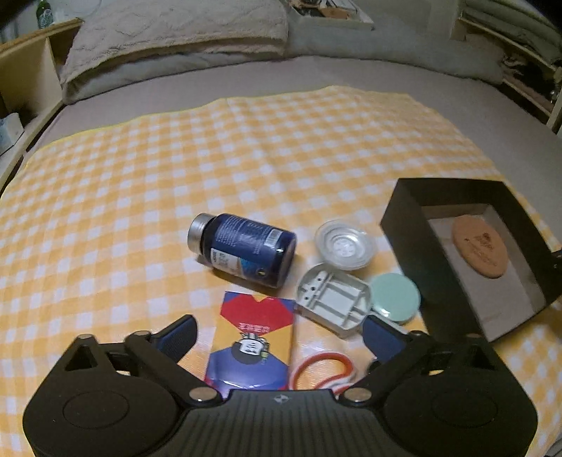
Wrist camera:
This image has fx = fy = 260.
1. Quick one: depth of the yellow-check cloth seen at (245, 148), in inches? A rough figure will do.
15in
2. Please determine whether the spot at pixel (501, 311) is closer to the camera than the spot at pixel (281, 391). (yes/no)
No
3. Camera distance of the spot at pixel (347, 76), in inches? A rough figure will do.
24in
